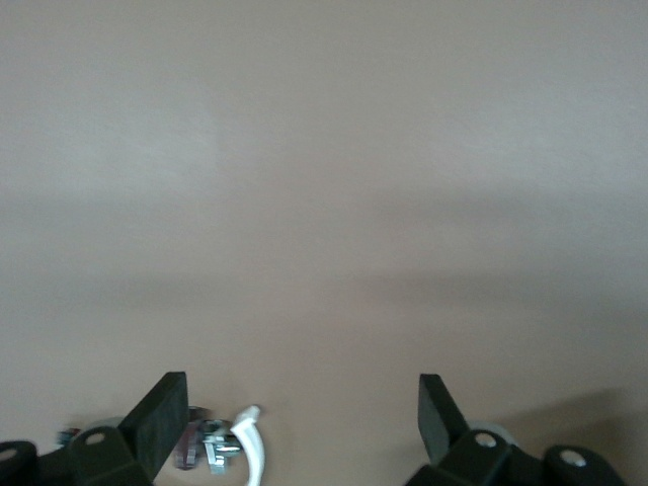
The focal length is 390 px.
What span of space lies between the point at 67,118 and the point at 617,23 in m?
0.543

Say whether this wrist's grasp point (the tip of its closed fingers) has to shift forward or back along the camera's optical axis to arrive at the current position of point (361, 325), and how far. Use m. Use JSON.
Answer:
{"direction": "forward", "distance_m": 0.262}

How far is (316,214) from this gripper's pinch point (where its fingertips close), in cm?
26.0

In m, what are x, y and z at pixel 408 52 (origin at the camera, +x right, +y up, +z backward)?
(0.079, 0.189, -0.377)

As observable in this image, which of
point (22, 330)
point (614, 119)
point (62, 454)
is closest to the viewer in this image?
point (62, 454)

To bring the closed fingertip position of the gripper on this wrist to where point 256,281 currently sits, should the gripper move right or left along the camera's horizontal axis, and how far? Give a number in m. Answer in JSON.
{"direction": "left", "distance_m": 0.065}

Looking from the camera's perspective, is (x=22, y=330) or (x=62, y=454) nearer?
(x=62, y=454)

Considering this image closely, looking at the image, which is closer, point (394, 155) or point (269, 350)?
point (394, 155)

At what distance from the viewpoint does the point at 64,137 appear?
0.391 metres

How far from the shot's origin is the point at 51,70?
0.380 m

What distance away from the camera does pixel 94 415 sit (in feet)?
1.466

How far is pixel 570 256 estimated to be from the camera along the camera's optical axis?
1.355 ft

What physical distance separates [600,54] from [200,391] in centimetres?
54.1

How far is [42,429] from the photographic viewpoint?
0.450 meters

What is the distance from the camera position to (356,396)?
44.2cm

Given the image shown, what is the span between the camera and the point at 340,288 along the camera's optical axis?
0.419 m

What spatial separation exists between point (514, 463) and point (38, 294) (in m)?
0.482

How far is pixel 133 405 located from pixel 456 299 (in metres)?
0.382

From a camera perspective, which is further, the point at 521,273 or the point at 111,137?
the point at 521,273

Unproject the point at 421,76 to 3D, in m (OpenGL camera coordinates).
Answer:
(0.092, 0.167, -0.381)

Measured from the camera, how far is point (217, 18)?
0.372 m

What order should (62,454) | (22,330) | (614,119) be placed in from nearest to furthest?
(62,454), (614,119), (22,330)

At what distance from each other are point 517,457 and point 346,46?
0.371 m

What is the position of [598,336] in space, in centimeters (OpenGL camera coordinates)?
(30.0, -9.9, -42.9)

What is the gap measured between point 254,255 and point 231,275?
34mm

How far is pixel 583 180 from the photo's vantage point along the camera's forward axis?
399 mm

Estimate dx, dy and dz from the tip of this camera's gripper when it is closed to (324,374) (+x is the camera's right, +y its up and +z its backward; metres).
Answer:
(0.007, -0.079, -0.272)
